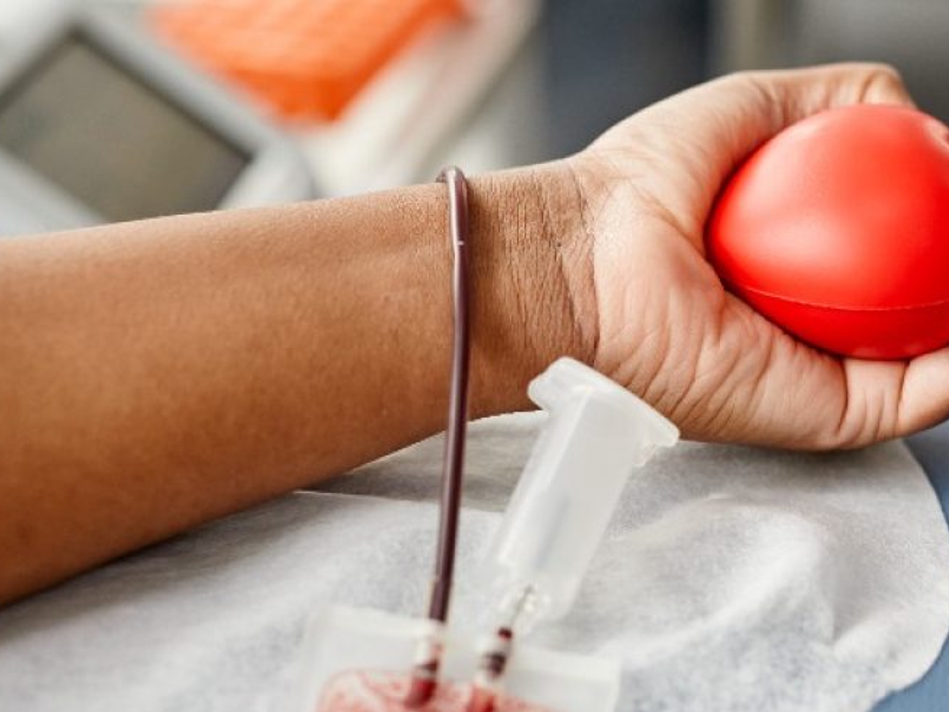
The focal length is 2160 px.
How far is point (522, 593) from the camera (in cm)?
42.5
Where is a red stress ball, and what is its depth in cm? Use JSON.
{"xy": [856, 234], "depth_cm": 50.1}
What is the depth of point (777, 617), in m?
0.442
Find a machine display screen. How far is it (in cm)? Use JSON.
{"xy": [110, 138], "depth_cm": 80.1}
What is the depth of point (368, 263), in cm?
49.5
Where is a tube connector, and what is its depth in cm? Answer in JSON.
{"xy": [571, 486], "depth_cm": 43.7}
